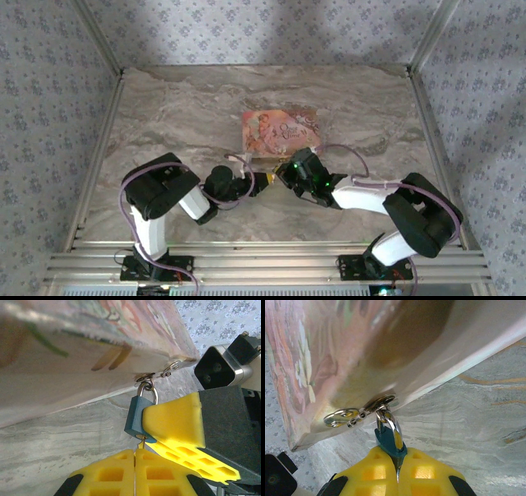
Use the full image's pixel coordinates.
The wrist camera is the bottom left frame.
Question: offset fingertips→the tiny dark blue-green padlock at [135, 417], gripper frame, all three axes
Answer: Right 0.0 cm, up 1.5 cm and forward 2.0 cm

